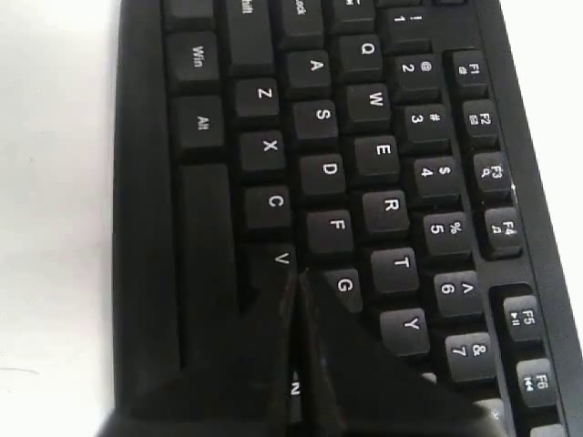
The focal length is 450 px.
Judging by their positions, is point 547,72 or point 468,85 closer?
point 468,85

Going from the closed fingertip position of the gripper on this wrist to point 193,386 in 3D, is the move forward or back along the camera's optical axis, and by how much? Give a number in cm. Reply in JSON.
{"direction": "back", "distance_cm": 5.6}

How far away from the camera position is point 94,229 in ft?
0.51

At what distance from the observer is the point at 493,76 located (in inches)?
6.39

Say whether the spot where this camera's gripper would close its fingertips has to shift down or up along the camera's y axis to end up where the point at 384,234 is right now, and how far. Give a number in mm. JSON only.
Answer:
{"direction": "up", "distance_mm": 23}

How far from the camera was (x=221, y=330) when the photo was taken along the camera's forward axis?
136 mm

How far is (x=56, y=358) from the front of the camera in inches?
5.75

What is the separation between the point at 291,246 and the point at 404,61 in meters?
0.08

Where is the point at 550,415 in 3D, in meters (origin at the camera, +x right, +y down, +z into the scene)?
(0.079, 0.065, 0.137)

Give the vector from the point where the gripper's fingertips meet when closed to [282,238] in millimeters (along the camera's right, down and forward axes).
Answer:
(-4, -21, 23)

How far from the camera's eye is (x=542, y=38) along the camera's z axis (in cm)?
18.5

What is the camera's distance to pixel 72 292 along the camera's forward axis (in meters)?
0.15

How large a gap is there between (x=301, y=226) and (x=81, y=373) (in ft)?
0.28

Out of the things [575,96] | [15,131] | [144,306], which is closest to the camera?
[144,306]

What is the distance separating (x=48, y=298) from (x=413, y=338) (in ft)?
0.39

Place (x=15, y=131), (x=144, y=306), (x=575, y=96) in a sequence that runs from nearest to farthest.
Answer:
1. (x=144, y=306)
2. (x=15, y=131)
3. (x=575, y=96)

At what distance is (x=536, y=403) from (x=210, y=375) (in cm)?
11.5

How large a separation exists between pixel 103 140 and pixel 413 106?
0.11 metres

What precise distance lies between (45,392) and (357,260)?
108 millimetres

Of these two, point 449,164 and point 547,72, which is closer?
point 449,164

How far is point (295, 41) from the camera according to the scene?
0.16 metres

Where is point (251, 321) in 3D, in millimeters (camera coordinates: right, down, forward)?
(-8, 24, 88)

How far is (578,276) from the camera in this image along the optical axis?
16.6 centimetres

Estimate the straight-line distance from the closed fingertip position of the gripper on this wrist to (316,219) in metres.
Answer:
0.04

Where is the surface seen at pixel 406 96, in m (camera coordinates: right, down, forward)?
(0.040, -0.036, 0.156)

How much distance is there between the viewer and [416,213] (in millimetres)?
148

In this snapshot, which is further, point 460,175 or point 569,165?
point 569,165
